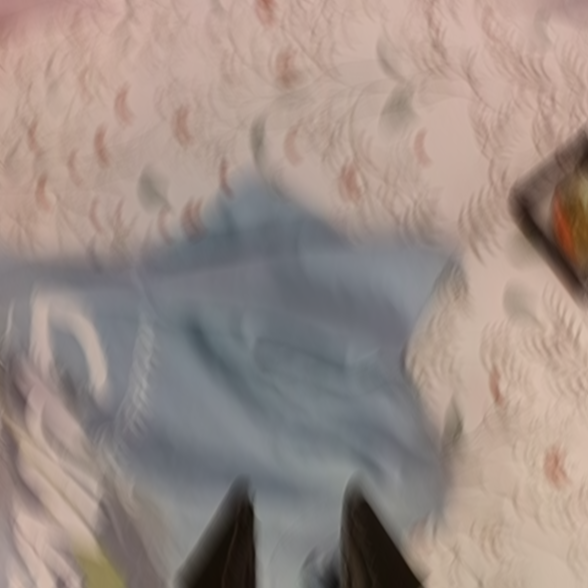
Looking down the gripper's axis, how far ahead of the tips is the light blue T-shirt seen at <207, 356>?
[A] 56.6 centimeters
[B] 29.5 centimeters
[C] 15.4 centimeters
[C] 15.4 centimeters
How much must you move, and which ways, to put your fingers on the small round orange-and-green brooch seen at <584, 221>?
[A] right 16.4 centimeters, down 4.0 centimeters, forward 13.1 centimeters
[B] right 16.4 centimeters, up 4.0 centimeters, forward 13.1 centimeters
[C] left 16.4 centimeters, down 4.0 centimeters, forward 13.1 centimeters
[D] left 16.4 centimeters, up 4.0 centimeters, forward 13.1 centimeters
[B] right 16.4 centimeters, up 4.0 centimeters, forward 13.1 centimeters
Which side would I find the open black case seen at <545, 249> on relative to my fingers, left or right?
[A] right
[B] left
[A] right
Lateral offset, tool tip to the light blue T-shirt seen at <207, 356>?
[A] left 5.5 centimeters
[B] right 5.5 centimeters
[A] left 5.5 centimeters
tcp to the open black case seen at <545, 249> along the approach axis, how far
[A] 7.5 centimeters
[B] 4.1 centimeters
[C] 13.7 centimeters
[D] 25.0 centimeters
[C] 13.7 centimeters
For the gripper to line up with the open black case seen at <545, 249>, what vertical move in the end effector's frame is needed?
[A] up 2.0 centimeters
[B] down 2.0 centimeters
[A] up 2.0 centimeters
